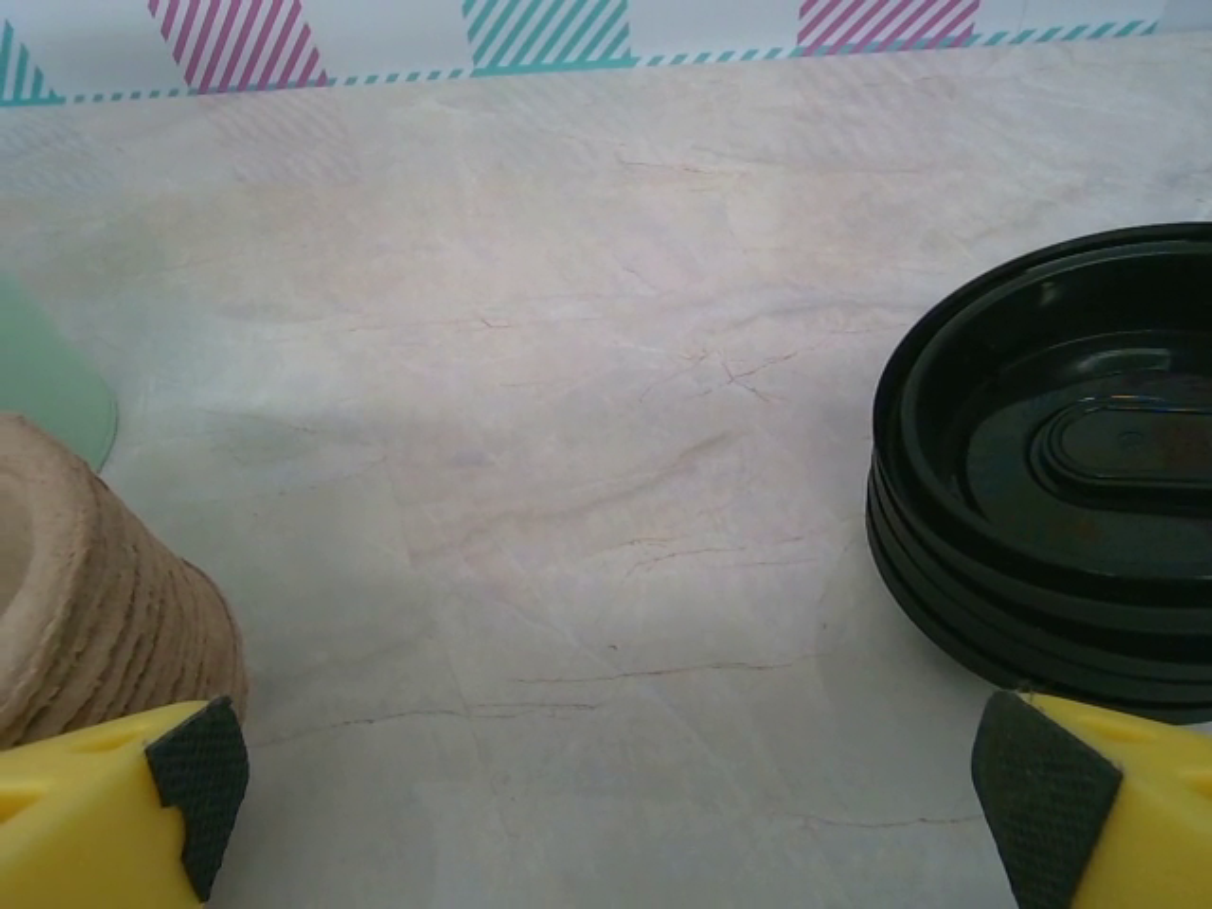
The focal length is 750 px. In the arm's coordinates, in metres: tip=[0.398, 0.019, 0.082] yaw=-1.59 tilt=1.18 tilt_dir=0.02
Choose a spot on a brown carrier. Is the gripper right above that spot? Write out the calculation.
Brown carrier: at (95, 606)
Going straight down, the gripper lands at: (637, 870)
Offset right in the image ~ -0.067 m
Offset up in the image ~ 0.015 m
Image right, in the arm's axes = (cos(yaw), sin(yaw)) = (cos(-1.59), sin(-1.59)) = (-0.019, -1.000)
Image up, in the arm's axes = (-sin(yaw), cos(yaw)) = (1.000, -0.019)
Move = offset right * image right + offset up * image up = -0.067 * (-0.019, -1.000) + 0.015 * (1.000, -0.019) = (0.016, 0.067) m
Target = tip + move = (0.398, 0.019) + (0.016, 0.067) = (0.414, 0.086) m
Distance to move = sqrt(0.016**2 + 0.067**2) = 0.069 m
Lined up (within 0.02 m)? 0.069 >= 0.02, so no
